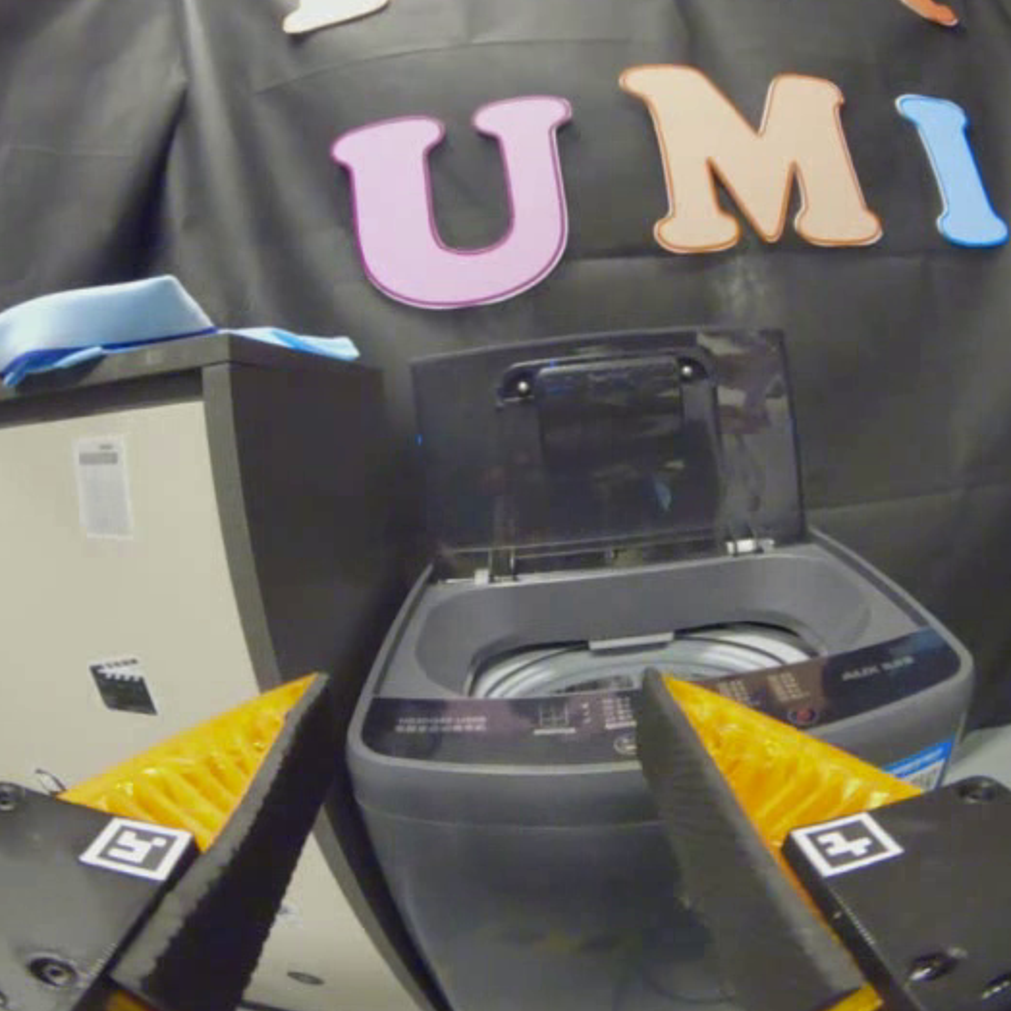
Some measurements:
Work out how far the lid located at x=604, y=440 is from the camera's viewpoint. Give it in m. Around 0.549 m.
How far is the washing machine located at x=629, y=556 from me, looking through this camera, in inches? Maybe 21.6 in.
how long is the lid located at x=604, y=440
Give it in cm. About 34.0 cm.
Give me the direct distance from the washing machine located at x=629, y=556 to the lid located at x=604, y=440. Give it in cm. 12.1 cm
